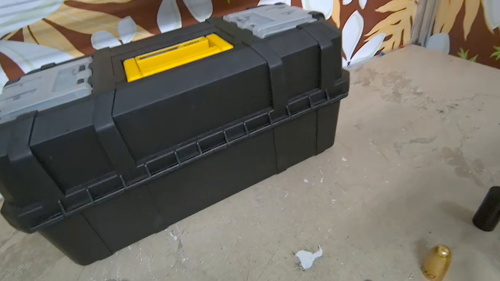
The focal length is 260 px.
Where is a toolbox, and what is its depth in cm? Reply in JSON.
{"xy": [161, 128], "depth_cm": 27.3}
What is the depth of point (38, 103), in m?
0.254
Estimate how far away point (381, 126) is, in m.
0.449
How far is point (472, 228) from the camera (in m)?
0.294
